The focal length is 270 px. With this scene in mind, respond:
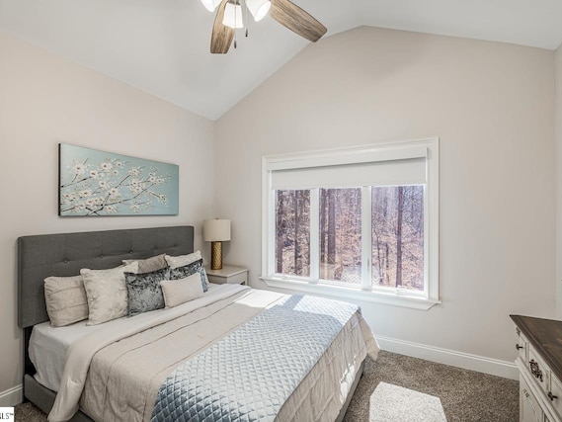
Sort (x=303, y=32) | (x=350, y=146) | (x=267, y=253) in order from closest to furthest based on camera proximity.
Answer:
1. (x=303, y=32)
2. (x=350, y=146)
3. (x=267, y=253)

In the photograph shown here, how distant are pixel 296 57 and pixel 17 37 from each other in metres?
2.43

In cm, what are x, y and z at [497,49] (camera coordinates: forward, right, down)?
(223, 180, -134)

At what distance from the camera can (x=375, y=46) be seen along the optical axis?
2.69 metres

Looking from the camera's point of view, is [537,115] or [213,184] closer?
[537,115]

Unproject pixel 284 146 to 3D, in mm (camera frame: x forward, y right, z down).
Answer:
(3208, 49, -757)

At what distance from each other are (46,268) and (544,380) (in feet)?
9.87

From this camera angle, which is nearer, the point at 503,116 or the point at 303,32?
the point at 303,32

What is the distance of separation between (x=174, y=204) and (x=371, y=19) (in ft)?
9.10

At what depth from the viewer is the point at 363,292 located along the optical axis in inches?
110

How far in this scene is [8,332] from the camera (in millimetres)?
1964

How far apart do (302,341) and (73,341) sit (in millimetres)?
1421

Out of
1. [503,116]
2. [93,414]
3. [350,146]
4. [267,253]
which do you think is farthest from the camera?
[267,253]

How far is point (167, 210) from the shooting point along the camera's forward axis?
3.06 m

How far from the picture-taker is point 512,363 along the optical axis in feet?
7.24

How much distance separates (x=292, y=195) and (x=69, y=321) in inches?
91.9

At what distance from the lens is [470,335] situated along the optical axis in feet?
7.73

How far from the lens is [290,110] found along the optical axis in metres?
3.17

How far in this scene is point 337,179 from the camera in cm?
291

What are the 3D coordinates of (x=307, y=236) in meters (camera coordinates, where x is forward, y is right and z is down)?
(3.22, 0.32, 0.30)

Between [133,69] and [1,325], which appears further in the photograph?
[133,69]

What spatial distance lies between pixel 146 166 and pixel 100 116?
0.58 metres

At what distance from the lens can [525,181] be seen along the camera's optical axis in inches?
85.0
